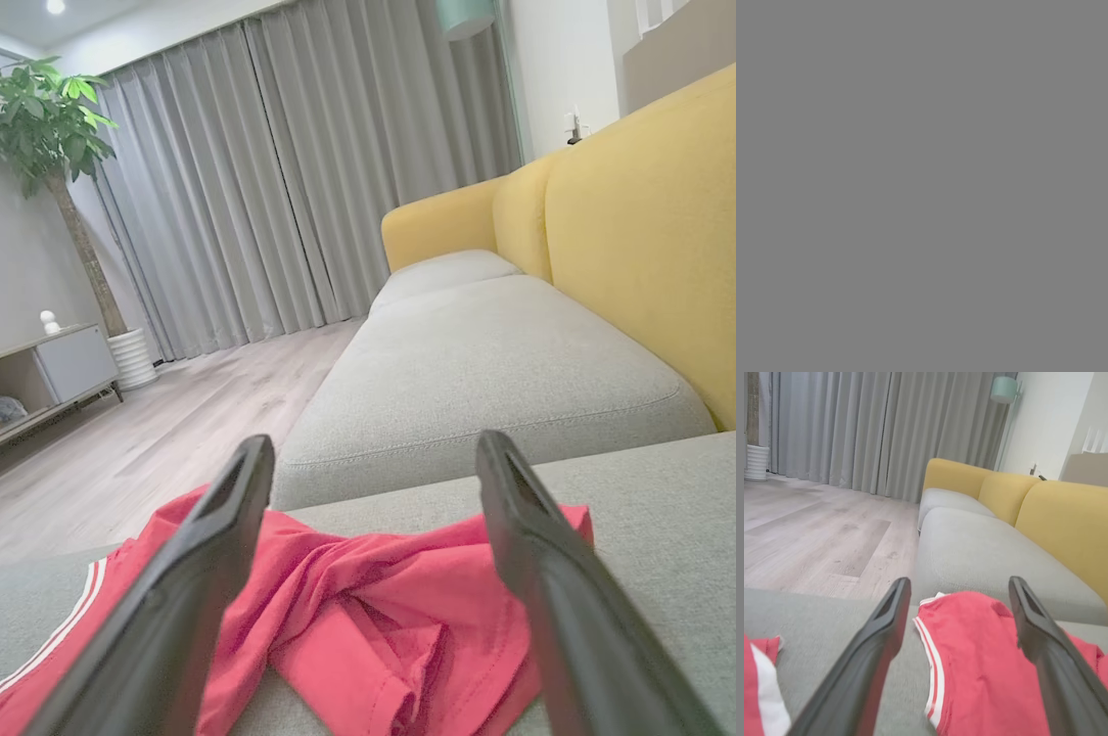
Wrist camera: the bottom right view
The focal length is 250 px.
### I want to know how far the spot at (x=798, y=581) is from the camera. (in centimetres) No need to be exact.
111cm

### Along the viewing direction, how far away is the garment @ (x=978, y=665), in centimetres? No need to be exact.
26cm

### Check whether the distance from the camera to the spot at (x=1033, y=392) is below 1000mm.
nope

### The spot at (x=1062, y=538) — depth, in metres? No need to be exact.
1.03m

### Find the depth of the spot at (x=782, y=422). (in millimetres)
3219mm

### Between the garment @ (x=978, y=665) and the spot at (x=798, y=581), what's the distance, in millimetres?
1036mm

